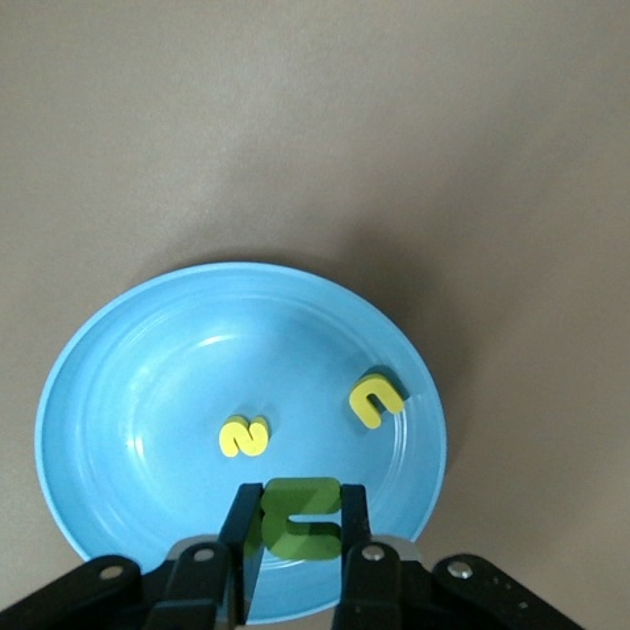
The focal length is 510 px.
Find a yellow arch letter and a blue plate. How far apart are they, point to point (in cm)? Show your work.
Yellow arch letter: at (242, 436), depth ≈ 25.4 cm
Blue plate: at (206, 344), depth ≈ 24.5 cm
Gap across the image ≈ 4.9 cm
Depth gap = 25.4 - 24.5 = 0.9 cm
Distance = √(gap across the image² + depth gap²) = √(4.9² + 0.9²) = 5.0 cm
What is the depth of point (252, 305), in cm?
23.9
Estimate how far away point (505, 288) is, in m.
0.255
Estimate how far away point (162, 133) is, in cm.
22.5
